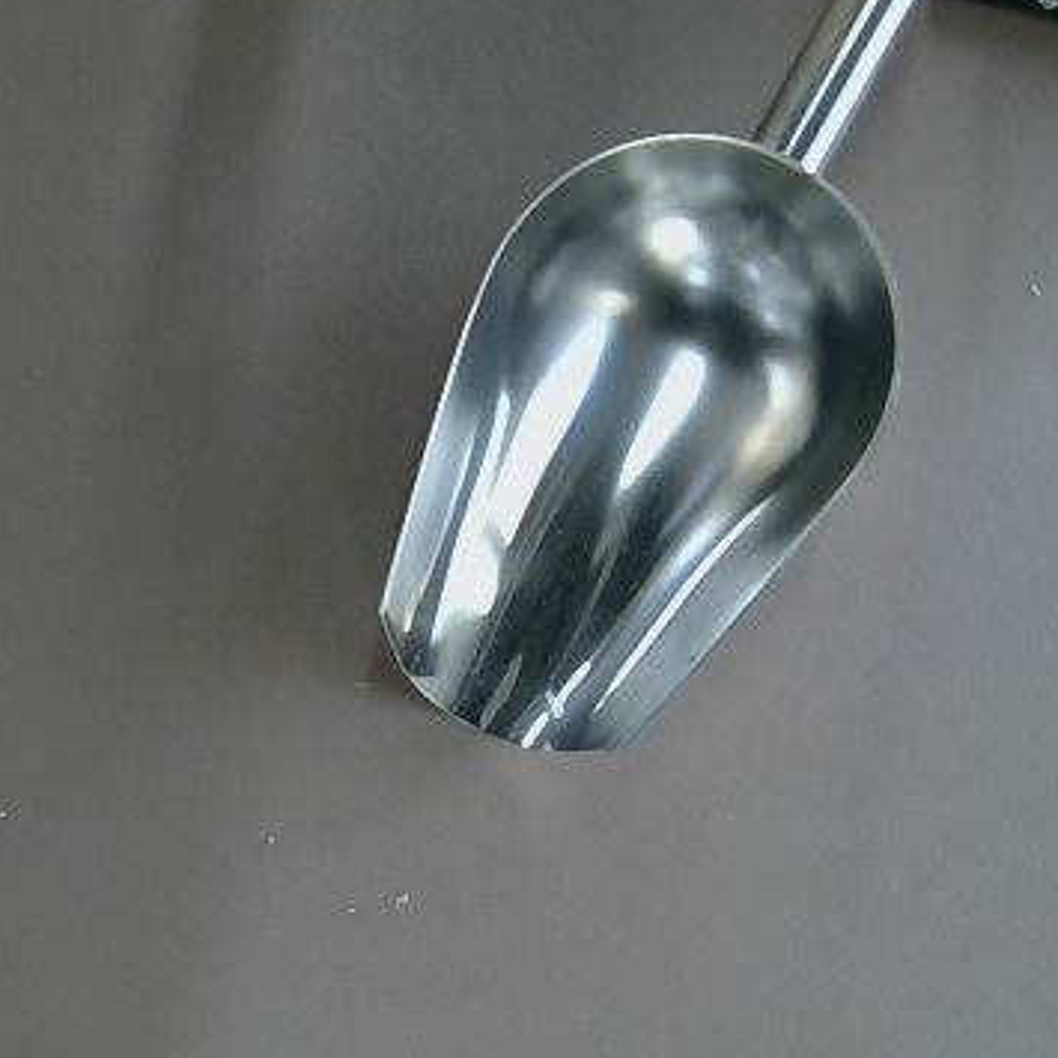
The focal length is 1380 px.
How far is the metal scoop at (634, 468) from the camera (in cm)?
32.4
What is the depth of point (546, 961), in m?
0.350
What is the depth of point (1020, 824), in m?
0.358
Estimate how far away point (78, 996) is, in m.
0.343
